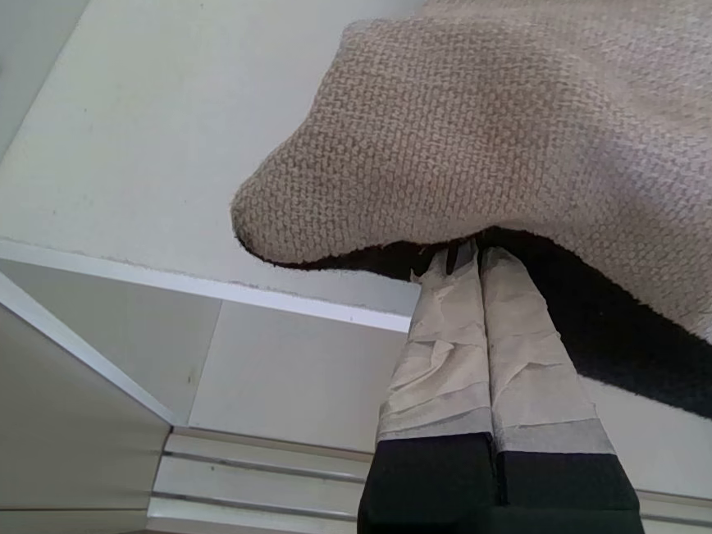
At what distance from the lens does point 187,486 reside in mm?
563

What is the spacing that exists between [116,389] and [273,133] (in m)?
0.299

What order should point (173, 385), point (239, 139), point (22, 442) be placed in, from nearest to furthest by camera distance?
1. point (239, 139)
2. point (22, 442)
3. point (173, 385)

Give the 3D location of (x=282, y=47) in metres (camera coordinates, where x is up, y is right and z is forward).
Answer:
(0.079, -0.026, 0.199)

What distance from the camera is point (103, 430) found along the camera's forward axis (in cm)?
40.2

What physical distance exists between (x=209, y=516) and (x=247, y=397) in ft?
0.414

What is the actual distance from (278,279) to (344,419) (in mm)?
481

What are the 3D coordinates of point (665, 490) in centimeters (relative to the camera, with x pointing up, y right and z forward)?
(-28.9, 40.0, 63.9)

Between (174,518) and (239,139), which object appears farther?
(174,518)

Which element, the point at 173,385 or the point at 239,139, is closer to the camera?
the point at 239,139

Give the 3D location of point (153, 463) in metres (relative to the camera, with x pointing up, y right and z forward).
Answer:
(-0.192, -0.194, 0.543)

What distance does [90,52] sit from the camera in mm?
193

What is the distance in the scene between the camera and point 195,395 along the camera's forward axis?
0.595 metres

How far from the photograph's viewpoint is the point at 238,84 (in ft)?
0.634

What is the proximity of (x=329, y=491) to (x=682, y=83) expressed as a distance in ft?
1.887

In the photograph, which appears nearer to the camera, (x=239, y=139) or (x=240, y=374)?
(x=239, y=139)

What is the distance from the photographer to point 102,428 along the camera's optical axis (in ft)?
1.306

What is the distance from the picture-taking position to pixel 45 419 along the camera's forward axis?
0.319m

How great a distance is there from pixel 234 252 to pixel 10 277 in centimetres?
11.5

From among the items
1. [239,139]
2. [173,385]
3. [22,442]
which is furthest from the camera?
[173,385]

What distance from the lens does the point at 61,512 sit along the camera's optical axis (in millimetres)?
362

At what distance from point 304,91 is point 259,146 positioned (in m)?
0.027

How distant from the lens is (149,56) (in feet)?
0.631
